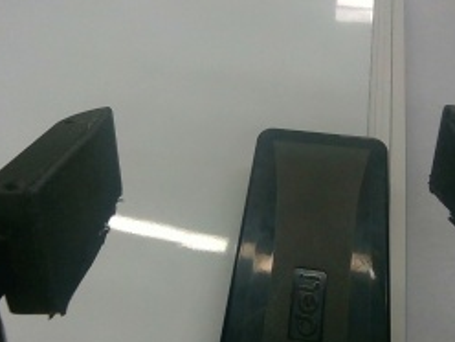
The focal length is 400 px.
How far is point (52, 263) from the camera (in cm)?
7.0
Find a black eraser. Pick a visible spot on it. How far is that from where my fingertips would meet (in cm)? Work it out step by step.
Where the fingertips would meet: at (278, 155), depth ≈ 11.2 cm
Black eraser: at (312, 243), depth ≈ 12.9 cm
Ahead = object depth − fingertip depth = 12.9 − 11.2 = 1.7 cm
Right of the fingertips ≈ 1.2 cm
Down from the fingertips ≈ 2.9 cm
Distance = √(ahead² + right² + down²) = √(1.7² + 1.2² + 2.9²) = 3.6 cm
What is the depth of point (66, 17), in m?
0.240
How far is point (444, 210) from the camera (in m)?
0.174
